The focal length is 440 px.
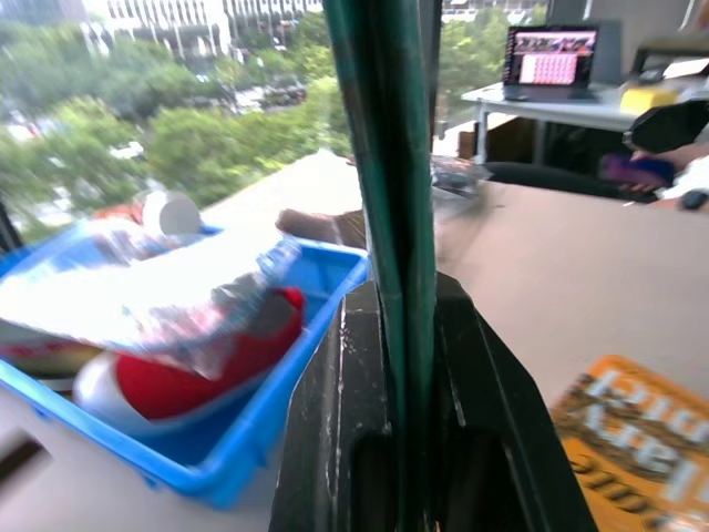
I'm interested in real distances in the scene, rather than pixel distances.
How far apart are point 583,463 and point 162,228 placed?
1.319 ft

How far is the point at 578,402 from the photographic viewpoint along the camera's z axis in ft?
1.065

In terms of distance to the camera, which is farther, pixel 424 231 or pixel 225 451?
pixel 225 451

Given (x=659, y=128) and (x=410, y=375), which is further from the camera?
(x=659, y=128)

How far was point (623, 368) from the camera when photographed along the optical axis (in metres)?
0.351

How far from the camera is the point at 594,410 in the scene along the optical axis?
31.5 cm

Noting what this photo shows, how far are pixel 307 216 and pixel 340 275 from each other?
15.7cm

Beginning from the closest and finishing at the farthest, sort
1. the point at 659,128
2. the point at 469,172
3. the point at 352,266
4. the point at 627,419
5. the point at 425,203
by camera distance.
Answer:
the point at 425,203 → the point at 659,128 → the point at 627,419 → the point at 352,266 → the point at 469,172

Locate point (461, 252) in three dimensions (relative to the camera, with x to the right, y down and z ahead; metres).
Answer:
(0.139, -0.020, 0.573)

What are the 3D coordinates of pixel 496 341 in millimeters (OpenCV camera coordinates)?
(22, 12, 68)

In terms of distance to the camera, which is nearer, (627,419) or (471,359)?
(471,359)

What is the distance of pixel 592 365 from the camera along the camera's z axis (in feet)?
1.186

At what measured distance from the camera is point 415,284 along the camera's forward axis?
6.1 centimetres

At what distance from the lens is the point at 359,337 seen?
0.066m

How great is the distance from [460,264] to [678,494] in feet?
1.082

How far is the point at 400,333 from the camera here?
0.063 metres

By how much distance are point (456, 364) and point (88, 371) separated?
0.347m

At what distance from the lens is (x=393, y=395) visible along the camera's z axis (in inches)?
2.48

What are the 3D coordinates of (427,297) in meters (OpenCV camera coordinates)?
(0.010, 0.004, 0.062)

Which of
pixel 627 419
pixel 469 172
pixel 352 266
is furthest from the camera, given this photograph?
pixel 469 172

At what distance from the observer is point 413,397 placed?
65 mm

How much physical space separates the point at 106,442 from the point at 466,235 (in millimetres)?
491
